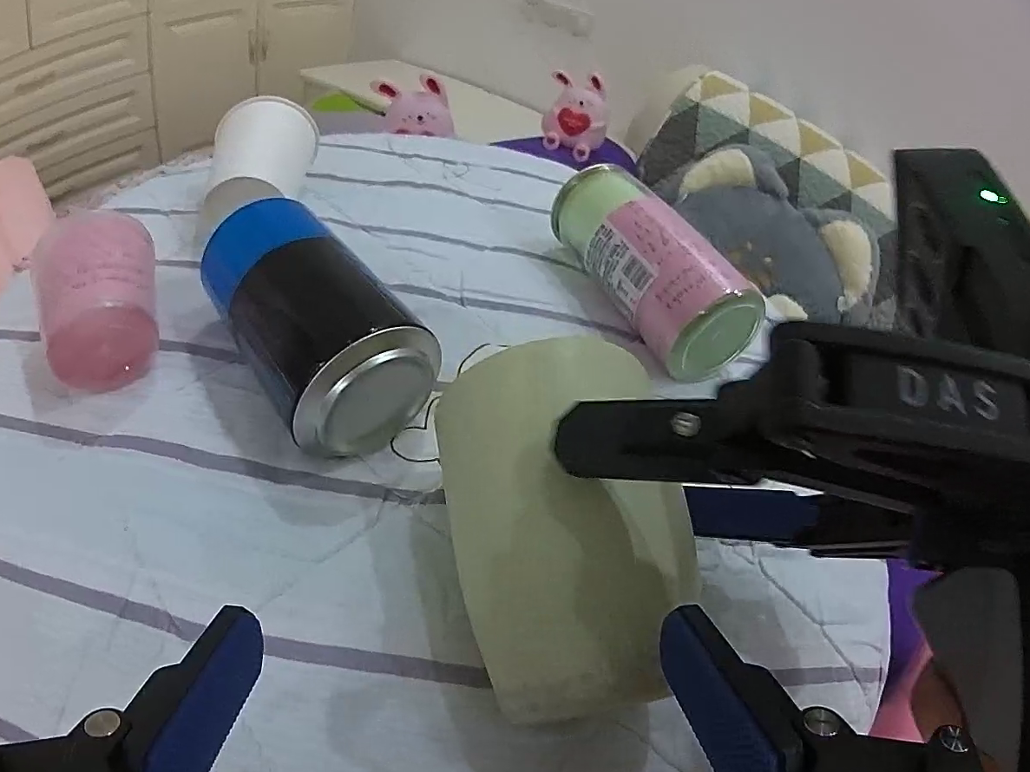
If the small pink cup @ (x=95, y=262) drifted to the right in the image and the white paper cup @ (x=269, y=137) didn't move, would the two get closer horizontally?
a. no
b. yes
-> b. yes
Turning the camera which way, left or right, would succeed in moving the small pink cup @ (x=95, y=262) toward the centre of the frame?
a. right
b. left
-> b. left
